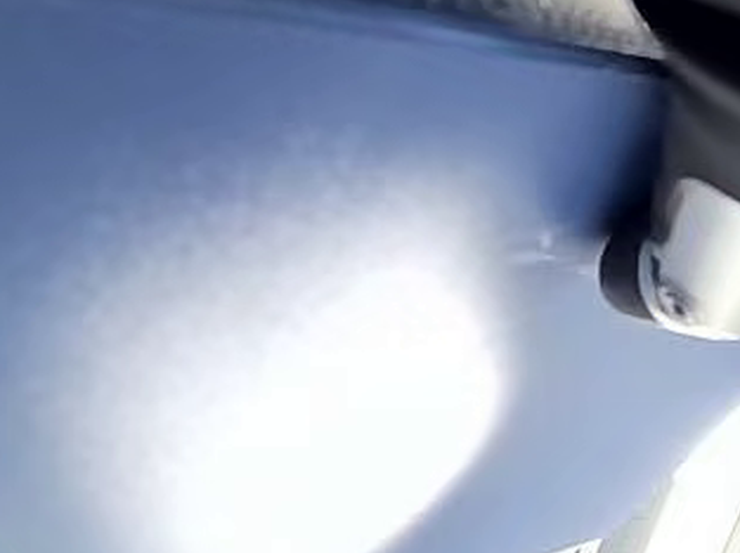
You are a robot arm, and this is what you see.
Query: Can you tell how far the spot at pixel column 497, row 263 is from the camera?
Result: 10.0 centimetres.
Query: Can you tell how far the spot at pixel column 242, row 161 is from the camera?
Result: 7.0 centimetres.
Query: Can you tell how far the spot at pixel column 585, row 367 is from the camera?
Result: 13.9 centimetres.
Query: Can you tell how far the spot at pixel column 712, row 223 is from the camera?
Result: 8.5 centimetres.
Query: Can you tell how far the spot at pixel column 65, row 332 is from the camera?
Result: 8.1 centimetres.
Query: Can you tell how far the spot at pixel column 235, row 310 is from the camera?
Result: 8.9 centimetres.
